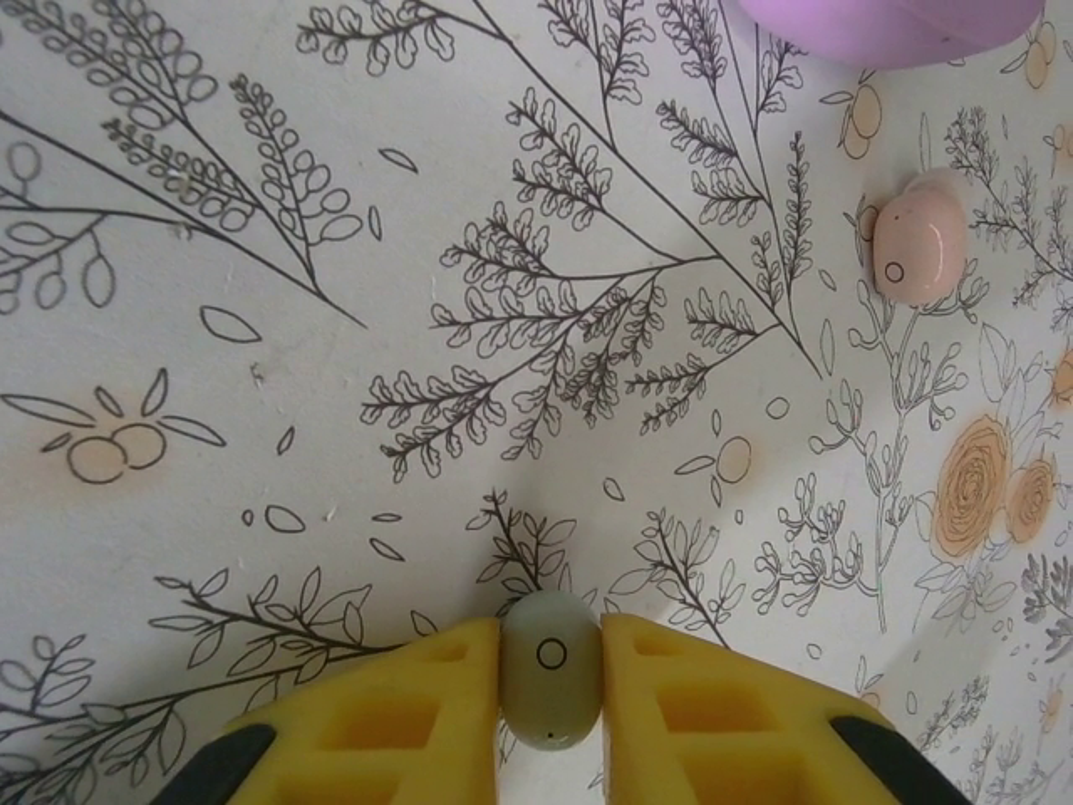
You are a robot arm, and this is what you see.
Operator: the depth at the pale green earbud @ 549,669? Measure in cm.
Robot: 8.8
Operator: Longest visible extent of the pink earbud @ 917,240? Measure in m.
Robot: 0.026
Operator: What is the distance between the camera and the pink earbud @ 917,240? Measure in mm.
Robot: 121
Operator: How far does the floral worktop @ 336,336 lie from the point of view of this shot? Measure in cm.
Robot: 7.7
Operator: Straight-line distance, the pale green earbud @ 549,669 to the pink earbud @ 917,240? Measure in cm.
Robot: 10.1
